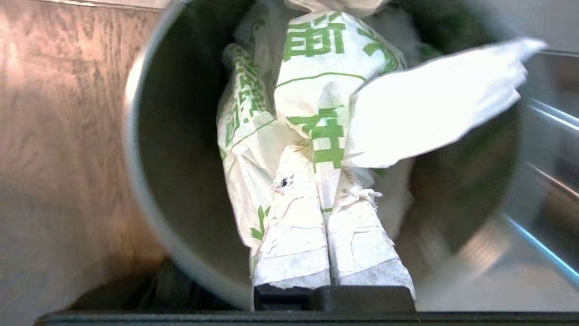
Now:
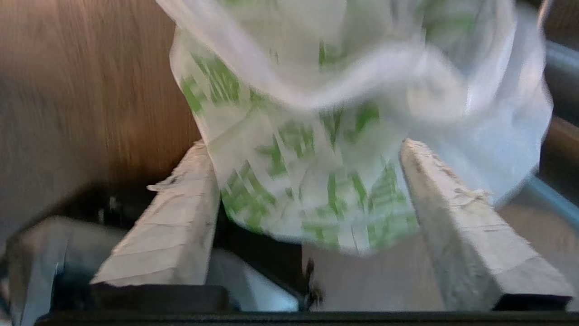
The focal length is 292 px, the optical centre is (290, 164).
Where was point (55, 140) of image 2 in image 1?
[47, 241]
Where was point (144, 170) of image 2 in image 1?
[137, 262]
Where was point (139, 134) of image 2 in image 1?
[129, 228]
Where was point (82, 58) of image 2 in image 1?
[66, 163]
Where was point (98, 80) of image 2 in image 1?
[84, 182]
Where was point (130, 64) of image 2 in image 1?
[113, 164]
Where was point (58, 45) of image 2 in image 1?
[42, 153]
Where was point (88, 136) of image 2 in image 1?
[79, 235]
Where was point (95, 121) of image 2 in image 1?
[84, 220]
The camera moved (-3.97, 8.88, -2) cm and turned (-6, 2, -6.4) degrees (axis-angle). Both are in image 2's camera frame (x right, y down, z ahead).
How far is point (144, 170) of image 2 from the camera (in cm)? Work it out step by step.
In image 1: (137, 262)
Lens distortion: small
Corrected for the turn = (137, 262) rotated by (6, -2, 6.4) degrees = (120, 213)
Disparity in y = 213 - 170 = 43 px
Pixels from centre = 213 - 164 = 49 px
Depth = (focal length · move down - pixels from centre · move ahead) / disparity = (292 · 8.88 - 49 · (-2)) / 43 = (2592.96 - (-98)) / 43 = 2690.96 / 43 = 62.6 cm
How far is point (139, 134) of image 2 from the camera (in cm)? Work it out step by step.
In image 1: (129, 228)
Lens distortion: small
Corrected for the turn = (129, 228) rotated by (6, -2, 6.4) degrees = (113, 179)
Disparity in y = 179 - 134 = 45 px
Pixels from centre = 179 - 164 = 15 px
Depth = (focal length · move down - pixels from centre · move ahead) / disparity = (292 · 8.88 - 15 · (-2)) / 45 = (2592.96 - (-30)) / 45 = 2622.96 / 45 = 58.3 cm
